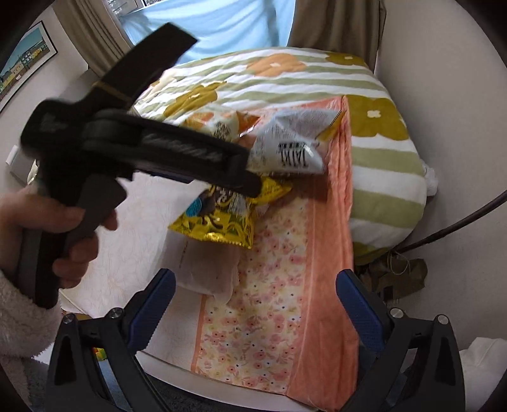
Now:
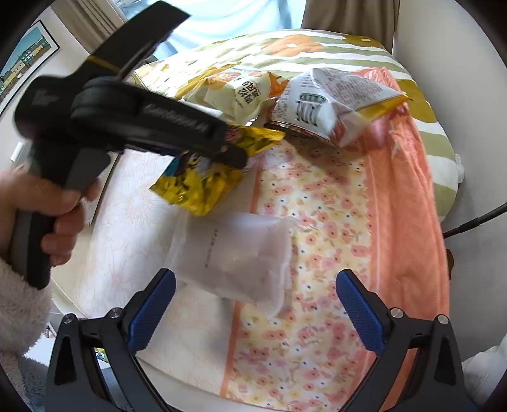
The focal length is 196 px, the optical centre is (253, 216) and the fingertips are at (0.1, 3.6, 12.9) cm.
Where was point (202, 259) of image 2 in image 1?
[177, 262]
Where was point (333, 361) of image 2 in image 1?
[275, 345]
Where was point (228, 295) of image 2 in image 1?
[196, 290]
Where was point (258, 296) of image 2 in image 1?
[215, 290]
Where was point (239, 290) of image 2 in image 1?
[202, 286]
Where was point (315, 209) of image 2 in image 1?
[263, 228]
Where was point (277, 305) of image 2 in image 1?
[229, 298]
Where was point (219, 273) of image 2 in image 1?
[189, 272]
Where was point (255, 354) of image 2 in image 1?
[216, 336]
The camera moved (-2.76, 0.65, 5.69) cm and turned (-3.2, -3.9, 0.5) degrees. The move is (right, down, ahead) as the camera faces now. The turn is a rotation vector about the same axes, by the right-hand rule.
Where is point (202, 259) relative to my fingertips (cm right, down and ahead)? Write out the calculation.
Same point in image 1: (177, 262)
Lens distortion: small
Corrected for the turn = (177, 262) rotated by (3.2, 3.9, -0.5) degrees = (193, 250)
Parallax in x = 193 − 202 = -9 px, too small to triangulate
Estimated depth ≈ 14.4 cm
Right of the camera ≈ -4.0 cm
Down from the camera ≈ 3.3 cm
From the fingertips = (right, down, depth) − fingertips = (-4.0, 3.3, 14.4) − (0.1, 3.6, 12.9) = (-4.1, -0.3, 1.5) cm
Would the fingertips close on that exact spot? no
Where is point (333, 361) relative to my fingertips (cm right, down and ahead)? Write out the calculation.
Same point in image 1: (275, 345)
Lens distortion: too large to triangulate
Estimated depth ≈ 11.1 cm
Right of the camera ≈ 6.2 cm
Down from the camera ≈ 11.2 cm
From the fingertips = (right, down, depth) − fingertips = (6.2, 11.2, 11.1) − (0.1, 3.6, 12.9) = (6.1, 7.6, -1.8) cm
Would the fingertips close on that exact spot? no
